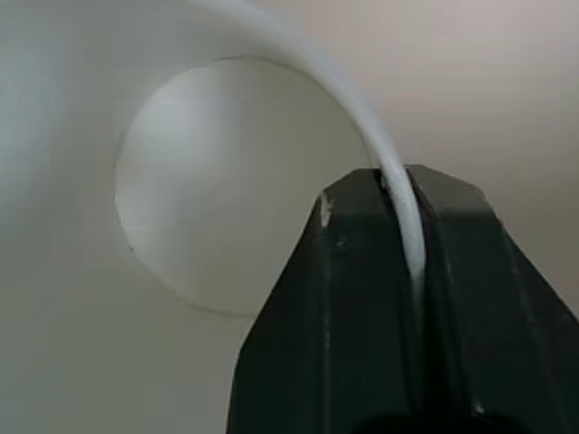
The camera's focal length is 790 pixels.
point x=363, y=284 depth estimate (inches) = 2.7
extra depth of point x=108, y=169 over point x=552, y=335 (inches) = 2.9
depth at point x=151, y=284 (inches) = 5.7
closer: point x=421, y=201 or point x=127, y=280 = point x=421, y=201
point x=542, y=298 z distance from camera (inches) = 2.7
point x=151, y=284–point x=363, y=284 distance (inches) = 3.3
